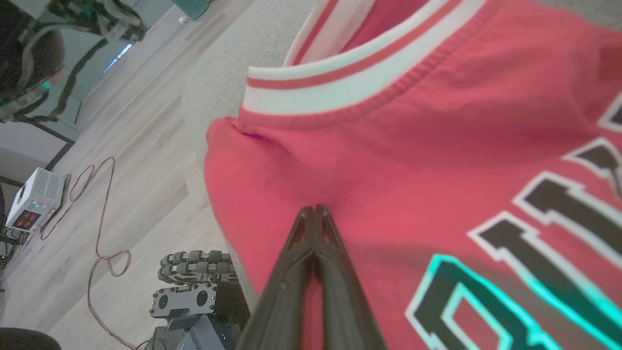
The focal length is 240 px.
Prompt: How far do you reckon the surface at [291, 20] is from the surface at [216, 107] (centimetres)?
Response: about 13.6 cm

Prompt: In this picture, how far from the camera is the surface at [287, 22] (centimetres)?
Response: about 28.4 cm

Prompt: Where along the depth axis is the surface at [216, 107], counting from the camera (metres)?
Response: about 0.291 m

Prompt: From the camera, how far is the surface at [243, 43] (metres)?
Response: about 0.334 m

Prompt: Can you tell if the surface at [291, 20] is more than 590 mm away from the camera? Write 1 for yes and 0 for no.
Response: 0

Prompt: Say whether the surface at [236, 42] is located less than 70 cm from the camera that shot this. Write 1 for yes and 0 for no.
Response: 1

